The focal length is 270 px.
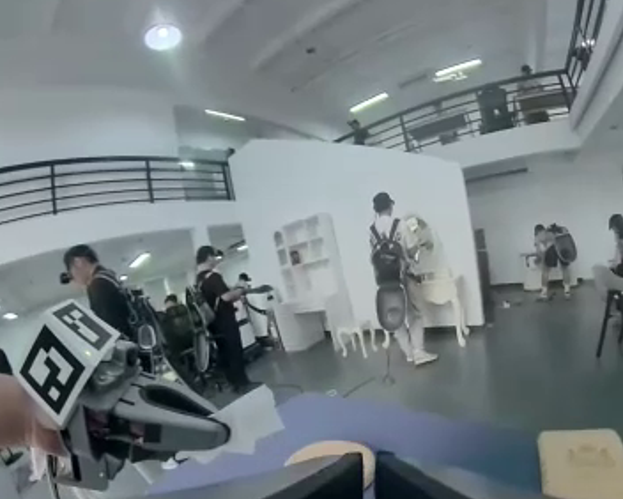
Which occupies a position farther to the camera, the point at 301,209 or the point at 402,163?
the point at 301,209

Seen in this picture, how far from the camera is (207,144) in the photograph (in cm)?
631.8

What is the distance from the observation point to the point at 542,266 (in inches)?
138.71

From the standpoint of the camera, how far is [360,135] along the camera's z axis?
17.571ft

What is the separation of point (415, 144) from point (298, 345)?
411.5cm

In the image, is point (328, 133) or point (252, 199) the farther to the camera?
point (328, 133)

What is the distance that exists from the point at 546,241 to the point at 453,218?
7.716ft

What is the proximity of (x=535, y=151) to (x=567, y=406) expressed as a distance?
3.852m

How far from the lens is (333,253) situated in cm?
386.0

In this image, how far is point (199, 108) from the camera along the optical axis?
18.177 feet

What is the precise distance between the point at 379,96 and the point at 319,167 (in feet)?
15.863

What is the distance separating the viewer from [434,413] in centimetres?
153.8

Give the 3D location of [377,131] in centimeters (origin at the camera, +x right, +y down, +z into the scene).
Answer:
(121.1, -235.5, 514.3)

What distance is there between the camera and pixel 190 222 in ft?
14.901

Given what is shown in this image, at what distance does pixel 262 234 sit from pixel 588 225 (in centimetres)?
589.5

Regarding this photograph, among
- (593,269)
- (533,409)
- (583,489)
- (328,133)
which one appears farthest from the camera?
(328,133)

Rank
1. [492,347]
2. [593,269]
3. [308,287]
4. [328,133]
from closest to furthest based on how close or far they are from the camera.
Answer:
[593,269] → [492,347] → [308,287] → [328,133]

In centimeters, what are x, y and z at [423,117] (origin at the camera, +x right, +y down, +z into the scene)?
(191.9, -250.4, 455.9)

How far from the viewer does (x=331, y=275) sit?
384.0 centimetres

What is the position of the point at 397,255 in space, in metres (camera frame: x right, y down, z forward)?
(0.770, 0.039, 2.350)

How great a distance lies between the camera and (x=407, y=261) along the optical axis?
7.935 feet

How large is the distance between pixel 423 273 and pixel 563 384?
207.7 cm

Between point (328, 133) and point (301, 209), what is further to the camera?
point (328, 133)
